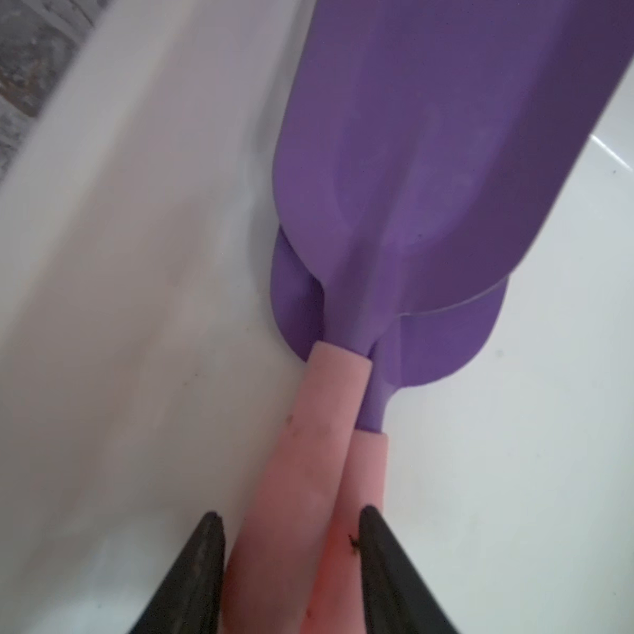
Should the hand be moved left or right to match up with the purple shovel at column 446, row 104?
right
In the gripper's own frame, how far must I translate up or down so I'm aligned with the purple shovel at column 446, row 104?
95 millimetres up
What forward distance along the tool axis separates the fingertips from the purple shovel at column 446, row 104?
51 millimetres
